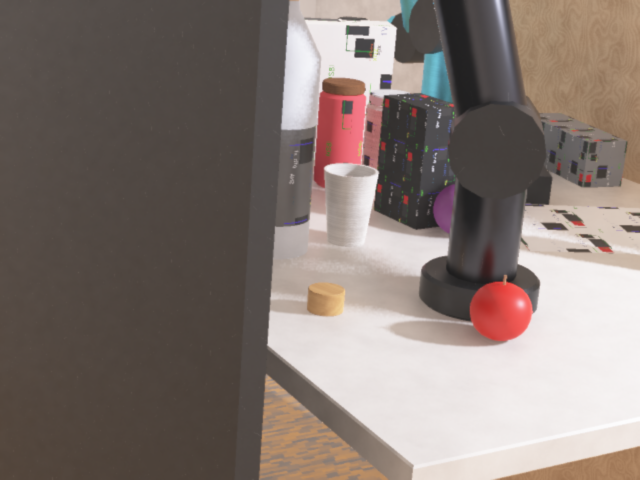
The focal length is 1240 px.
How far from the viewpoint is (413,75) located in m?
5.102

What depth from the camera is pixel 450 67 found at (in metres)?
1.261

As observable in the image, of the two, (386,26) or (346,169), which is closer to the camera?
(346,169)

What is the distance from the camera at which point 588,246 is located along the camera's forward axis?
1579 mm

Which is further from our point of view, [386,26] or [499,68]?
[386,26]

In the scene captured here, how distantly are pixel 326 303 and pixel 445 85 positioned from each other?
81.0 cm

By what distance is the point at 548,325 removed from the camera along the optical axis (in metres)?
1.302

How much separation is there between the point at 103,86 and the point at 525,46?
4.169 feet

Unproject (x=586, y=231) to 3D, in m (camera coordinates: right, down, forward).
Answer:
(0.354, -0.011, 1.642)

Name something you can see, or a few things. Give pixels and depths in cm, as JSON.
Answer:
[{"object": "box", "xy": [582, 152], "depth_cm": 185.6}]

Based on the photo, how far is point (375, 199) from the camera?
5.441 feet

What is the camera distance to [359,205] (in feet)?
4.878

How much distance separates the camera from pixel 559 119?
198.2 centimetres

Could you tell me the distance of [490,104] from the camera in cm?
123.3

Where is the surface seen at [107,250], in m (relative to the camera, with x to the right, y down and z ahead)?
(-0.186, 0.009, 1.080)

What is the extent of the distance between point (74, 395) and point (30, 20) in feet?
1.216

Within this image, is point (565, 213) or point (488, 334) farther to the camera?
point (565, 213)

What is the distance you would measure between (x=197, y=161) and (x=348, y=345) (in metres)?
0.374
